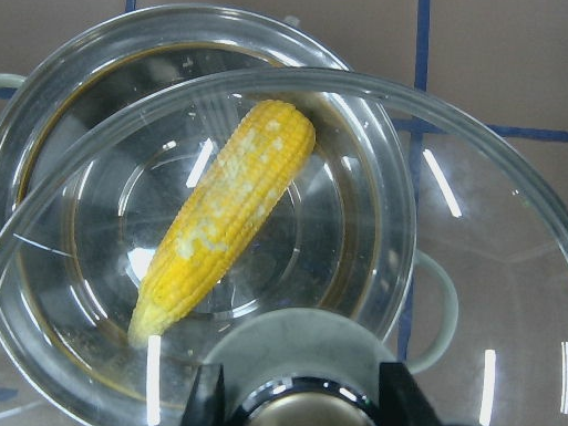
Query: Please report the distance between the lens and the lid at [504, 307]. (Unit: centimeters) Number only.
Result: 42.2
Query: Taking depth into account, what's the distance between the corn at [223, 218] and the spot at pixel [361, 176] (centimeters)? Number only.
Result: 8.8
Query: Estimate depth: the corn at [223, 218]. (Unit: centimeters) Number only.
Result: 31.6
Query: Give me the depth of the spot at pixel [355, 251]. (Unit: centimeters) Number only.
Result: 32.9
